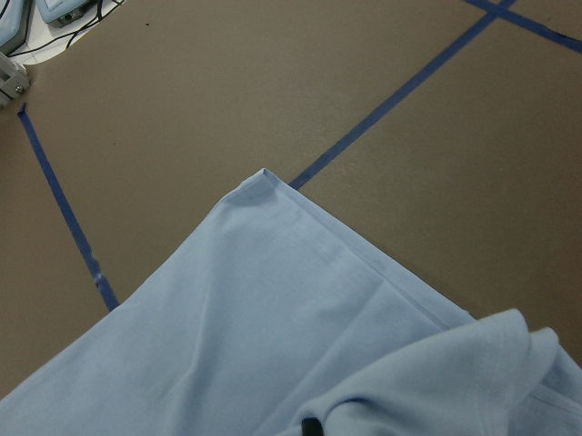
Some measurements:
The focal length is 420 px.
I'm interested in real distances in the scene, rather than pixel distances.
point-to-point distance point (393,213)–point (32,412): 305 millimetres
the T-shirt at pixel (273,318) z distance from camera: 287 millimetres
point (32,412) camera range: 313 millimetres
point (211,33) observed depth: 461 millimetres
point (79,123) behind point (362,135) (depth): 129 millimetres
spatial distance the T-shirt at pixel (273,318) to point (122,225): 174 millimetres
closer one (point (386,319), point (122,225)): point (386,319)
